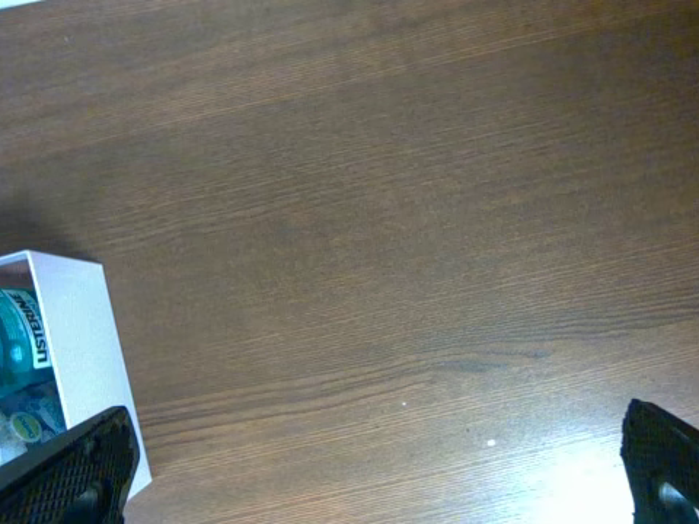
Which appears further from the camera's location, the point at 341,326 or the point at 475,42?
the point at 475,42

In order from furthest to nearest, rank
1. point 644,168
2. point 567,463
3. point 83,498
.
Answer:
point 644,168
point 567,463
point 83,498

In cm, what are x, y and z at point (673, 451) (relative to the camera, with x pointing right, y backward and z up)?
(5.3, -7.5, -3.1)

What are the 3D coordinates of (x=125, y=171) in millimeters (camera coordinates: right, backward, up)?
(-199, -426, 81)

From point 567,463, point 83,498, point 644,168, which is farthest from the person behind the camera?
point 644,168

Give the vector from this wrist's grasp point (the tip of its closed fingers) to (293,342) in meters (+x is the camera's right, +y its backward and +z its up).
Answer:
(-0.050, -0.309, -0.034)

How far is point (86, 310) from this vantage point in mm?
370

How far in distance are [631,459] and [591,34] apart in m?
0.461

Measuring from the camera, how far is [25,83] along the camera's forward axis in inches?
17.25

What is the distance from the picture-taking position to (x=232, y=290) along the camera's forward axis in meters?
0.411

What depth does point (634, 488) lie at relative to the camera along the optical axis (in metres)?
0.085

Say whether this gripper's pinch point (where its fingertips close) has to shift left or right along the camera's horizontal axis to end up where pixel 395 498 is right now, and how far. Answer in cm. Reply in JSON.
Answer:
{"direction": "right", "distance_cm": 3.6}

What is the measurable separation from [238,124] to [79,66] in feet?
0.523

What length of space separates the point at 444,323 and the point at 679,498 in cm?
33.0

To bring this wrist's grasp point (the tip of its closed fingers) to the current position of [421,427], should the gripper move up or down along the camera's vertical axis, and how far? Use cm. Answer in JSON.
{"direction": "down", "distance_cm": 10.4}

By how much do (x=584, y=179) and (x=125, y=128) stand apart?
41.5 cm

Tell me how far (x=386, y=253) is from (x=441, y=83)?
166 mm

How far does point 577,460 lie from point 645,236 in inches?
7.98

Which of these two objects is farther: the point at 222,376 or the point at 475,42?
the point at 475,42

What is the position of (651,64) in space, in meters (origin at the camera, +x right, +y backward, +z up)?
(0.281, -0.426, 0.183)

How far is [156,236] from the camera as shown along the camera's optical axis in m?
0.418

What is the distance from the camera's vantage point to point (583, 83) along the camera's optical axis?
42.6 centimetres

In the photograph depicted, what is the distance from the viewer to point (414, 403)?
39.6cm

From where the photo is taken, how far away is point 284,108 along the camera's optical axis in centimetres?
42.9

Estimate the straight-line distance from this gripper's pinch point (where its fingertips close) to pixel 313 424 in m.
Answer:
0.319

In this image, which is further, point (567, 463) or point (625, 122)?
point (625, 122)

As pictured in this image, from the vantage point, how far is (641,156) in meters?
0.416
